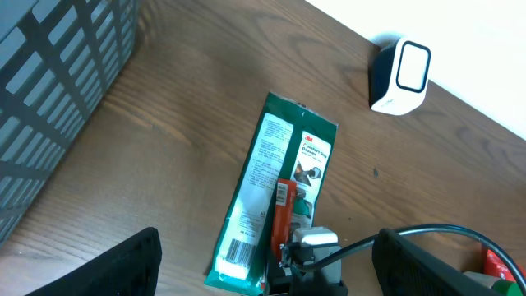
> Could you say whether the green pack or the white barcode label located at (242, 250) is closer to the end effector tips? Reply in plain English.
The white barcode label is the nearer one.
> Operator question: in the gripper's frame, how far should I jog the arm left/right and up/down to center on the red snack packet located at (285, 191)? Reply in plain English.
It's 30 millimeters to the right and 162 millimeters down in the gripper's frame.
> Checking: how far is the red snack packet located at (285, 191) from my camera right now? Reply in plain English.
About 399 millimeters from the camera.
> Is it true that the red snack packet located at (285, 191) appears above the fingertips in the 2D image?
Yes.
